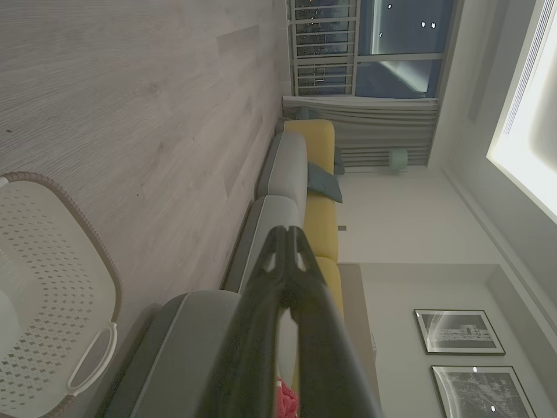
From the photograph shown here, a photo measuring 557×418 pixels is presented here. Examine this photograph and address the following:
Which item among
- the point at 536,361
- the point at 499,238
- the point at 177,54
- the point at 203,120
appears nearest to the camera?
the point at 177,54

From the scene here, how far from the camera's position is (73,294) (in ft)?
1.675

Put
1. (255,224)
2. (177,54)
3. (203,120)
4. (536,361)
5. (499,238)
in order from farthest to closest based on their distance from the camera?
(499,238) → (536,361) → (255,224) → (203,120) → (177,54)

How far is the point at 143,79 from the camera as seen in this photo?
2.740ft

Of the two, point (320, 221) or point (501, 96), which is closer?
point (320, 221)

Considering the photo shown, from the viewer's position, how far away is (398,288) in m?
2.954

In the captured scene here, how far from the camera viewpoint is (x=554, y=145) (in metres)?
2.720

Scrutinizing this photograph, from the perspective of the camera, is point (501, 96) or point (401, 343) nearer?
point (401, 343)

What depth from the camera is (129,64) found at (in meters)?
0.768

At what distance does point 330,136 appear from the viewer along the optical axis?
3212 millimetres

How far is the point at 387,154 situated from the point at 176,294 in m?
3.982

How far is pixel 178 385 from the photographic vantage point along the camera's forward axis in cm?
64.3

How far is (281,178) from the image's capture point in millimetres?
2265

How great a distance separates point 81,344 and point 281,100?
12.266ft

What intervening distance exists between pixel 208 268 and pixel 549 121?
147.37 inches

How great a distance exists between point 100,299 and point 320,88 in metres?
4.130

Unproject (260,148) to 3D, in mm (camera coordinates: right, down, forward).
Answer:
(-163, -532, 2480)

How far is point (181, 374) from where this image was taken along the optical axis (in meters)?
0.663

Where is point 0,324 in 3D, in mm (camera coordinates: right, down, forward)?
(-438, 182, 451)

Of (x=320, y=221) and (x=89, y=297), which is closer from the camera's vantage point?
(x=89, y=297)

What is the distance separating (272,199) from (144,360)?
145.4cm

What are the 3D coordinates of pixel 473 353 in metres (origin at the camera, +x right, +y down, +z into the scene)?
(1.716, 1.285, 2.395)

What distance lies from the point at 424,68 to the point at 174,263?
4.232 m
